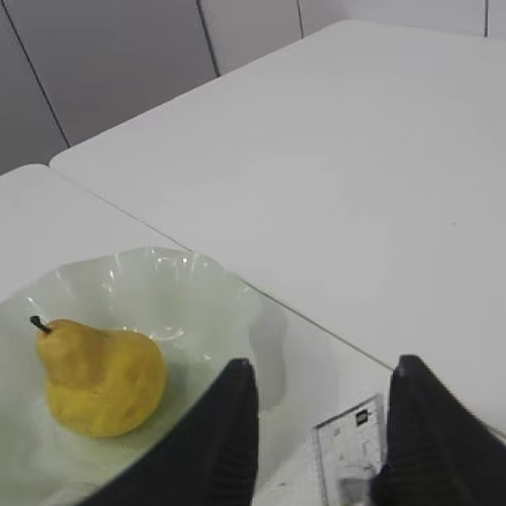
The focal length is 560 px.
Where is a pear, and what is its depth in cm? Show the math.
Position in the image: (102, 374)
Edges: (83, 435), (103, 329)
Size in pixels = √((103 − 83)² + (435 − 329)²) = 108 px
Actual size ≈ 6.8 cm
Depth = focal length × actual size ÷ size in pixels = 560 × 6.8 ÷ 108 = 35.3 cm
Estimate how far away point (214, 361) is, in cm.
42.2
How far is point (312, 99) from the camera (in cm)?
79.0
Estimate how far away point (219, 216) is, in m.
0.59
